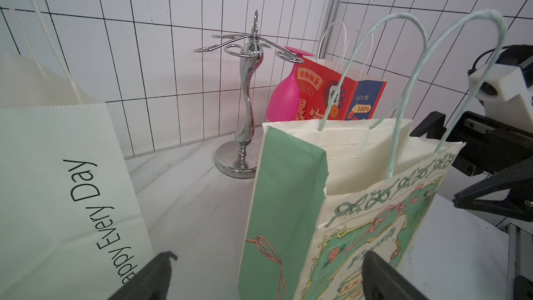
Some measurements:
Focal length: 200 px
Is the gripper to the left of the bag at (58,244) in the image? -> no
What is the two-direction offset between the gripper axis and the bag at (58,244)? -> left by 17.2 centimeters, down by 5.8 centimeters
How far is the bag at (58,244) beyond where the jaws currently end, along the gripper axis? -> 5.5 centimeters
